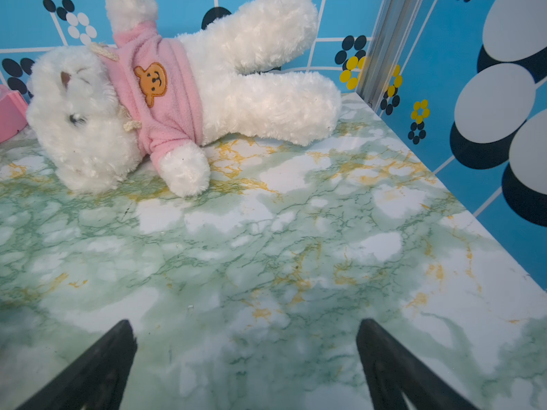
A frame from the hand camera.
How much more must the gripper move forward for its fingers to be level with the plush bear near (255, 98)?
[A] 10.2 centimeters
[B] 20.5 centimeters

[B]

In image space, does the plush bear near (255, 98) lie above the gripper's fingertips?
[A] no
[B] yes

[B]

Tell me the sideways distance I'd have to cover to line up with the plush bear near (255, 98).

Right by 1.3 centimeters.

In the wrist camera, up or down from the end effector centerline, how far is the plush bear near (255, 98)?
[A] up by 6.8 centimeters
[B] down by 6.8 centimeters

[A]

